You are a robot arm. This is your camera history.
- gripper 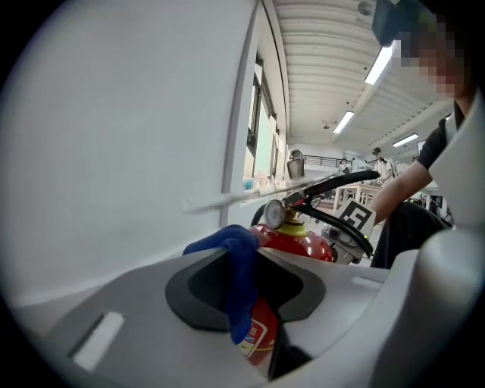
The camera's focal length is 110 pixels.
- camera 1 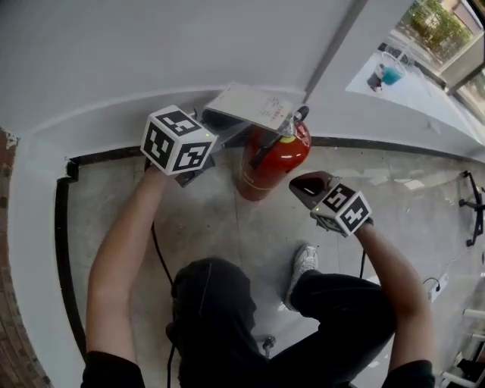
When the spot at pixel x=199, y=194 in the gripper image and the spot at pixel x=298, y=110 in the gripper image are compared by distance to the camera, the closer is the spot at pixel x=199, y=194 in the gripper image.
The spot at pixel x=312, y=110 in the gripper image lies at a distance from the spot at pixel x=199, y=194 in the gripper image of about 4.08 meters.
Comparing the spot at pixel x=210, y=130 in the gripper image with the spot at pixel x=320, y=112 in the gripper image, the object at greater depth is the spot at pixel x=320, y=112 in the gripper image.
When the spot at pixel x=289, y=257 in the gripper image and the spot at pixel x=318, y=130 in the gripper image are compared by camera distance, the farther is the spot at pixel x=318, y=130 in the gripper image.
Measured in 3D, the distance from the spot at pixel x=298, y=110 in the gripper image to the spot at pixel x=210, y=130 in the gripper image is 3.93 meters.
